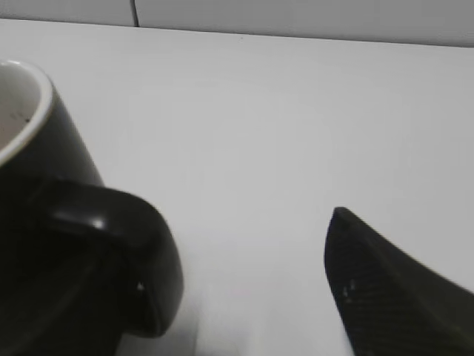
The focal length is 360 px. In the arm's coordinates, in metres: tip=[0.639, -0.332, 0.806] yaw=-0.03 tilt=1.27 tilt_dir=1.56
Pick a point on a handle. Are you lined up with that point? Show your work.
Handle: at (153, 241)
Where the gripper would land if lowered straight down: (239, 296)
Gap right in the picture ≈ -0.018 m
Gap up in the picture ≈ -0.019 m, ignoring height (the point only appears above the landing spot because of the viewpoint)
Picture right, in the arm's axes = (cos(yaw), sin(yaw)) = (cos(-0.03), sin(-0.03)) = (1.000, -0.030)
Picture up, in the arm's axes = (-sin(yaw), cos(yaw)) = (0.030, 1.000)
Move = gap right × picture right + gap up × picture up = -0.018 × (1.000, -0.030) + (-0.019) × (0.030, 1.000) = (-0.019, -0.018) m
Target = tip + move = (0.639, -0.332) + (-0.019, -0.018) = (0.620, -0.350) m
Length of the move = √((-0.019)² + (-0.018)²) = 0.026 m
Lined up (within 0.02 m)? 0.026 ≥ 0.02, so no
